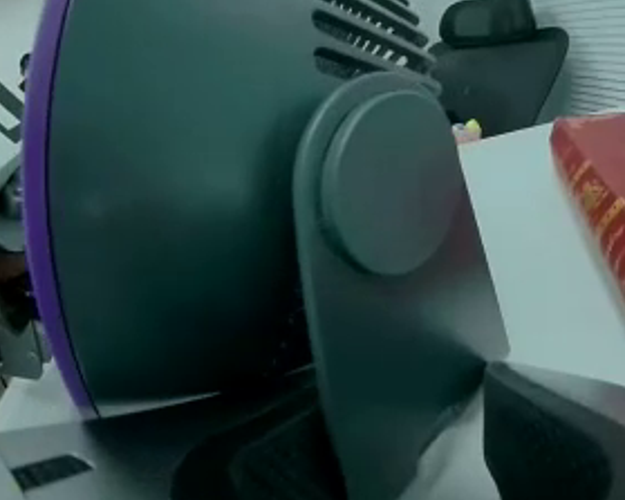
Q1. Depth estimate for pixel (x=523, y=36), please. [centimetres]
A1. That's 69.5 centimetres.

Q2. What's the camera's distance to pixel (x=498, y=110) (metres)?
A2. Estimated at 0.755 metres.

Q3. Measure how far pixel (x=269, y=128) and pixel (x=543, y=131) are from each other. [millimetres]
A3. roughly 427 millimetres

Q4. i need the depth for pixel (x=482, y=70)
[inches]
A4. 31.7 inches from the camera.

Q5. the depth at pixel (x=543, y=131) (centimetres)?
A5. About 35.5 centimetres.

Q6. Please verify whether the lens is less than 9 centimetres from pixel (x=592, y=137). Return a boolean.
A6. False

